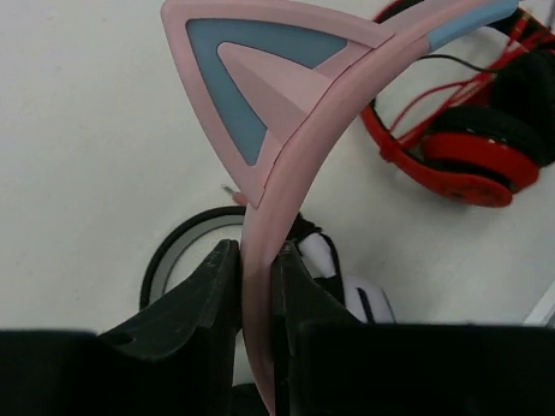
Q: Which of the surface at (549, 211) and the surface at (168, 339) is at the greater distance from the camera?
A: the surface at (549, 211)
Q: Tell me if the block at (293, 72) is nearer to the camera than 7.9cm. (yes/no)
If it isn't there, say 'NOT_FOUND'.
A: NOT_FOUND
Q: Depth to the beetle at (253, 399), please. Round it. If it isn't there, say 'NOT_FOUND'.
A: NOT_FOUND
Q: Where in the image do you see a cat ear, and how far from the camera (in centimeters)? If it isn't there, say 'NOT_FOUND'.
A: (257, 73), 11cm
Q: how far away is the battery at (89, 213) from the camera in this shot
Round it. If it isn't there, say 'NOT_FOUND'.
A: NOT_FOUND
